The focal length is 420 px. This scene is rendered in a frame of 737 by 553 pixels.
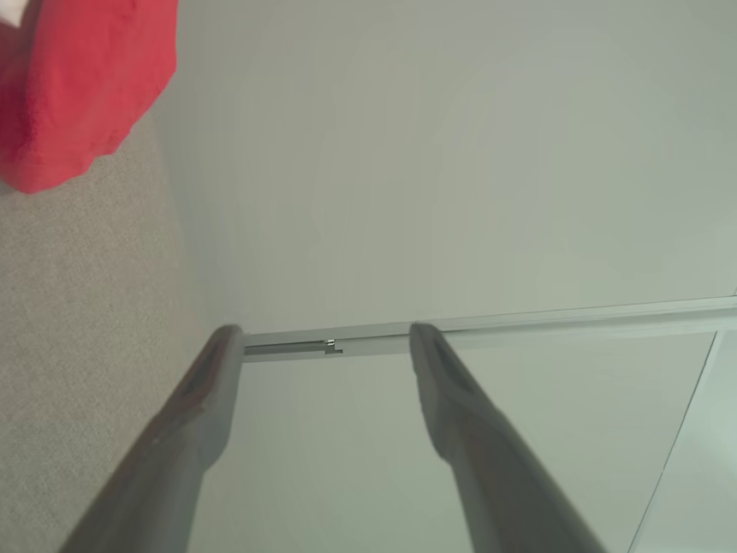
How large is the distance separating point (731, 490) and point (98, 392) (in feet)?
4.667

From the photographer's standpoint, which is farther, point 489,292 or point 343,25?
point 489,292

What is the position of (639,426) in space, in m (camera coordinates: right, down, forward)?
(0.585, 0.325, 0.922)

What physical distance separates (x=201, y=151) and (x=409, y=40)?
326mm

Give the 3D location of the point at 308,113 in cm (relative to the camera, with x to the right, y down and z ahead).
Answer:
(-8.6, -23.0, 60.7)

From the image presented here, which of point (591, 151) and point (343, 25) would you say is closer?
point (343, 25)

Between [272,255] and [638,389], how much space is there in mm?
777

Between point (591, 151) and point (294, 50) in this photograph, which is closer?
point (294, 50)

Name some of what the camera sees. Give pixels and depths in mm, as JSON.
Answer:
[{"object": "garment", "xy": [41, 82], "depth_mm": 136}]

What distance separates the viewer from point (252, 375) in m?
0.804

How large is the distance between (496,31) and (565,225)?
31.3cm

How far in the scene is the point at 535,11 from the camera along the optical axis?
58.3 centimetres

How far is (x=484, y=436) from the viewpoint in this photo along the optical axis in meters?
0.073

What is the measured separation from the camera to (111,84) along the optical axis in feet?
0.562

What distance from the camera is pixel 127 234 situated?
0.870 feet

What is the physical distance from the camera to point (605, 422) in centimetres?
90.8

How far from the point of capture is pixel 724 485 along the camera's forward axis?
1.031 metres

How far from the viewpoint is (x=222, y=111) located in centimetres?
59.4
